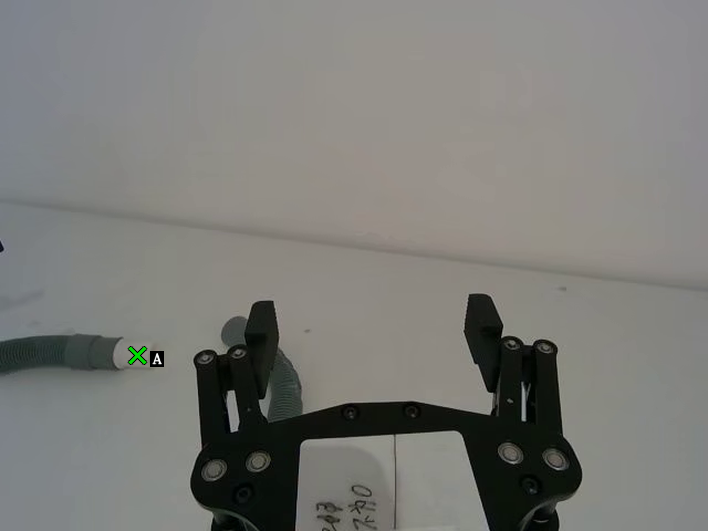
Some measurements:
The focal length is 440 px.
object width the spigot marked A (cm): 2
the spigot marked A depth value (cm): 34
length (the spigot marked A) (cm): 3
